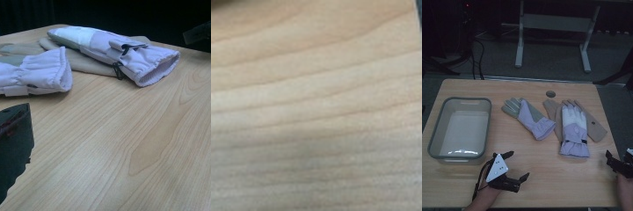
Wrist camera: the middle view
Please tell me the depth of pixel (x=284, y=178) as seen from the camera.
5 inches

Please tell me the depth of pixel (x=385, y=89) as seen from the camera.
6 inches

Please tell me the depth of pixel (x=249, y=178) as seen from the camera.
5 inches

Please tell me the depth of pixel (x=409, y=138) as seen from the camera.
5 inches

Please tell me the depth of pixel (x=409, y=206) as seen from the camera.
5 inches

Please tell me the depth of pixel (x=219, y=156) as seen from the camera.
5 inches

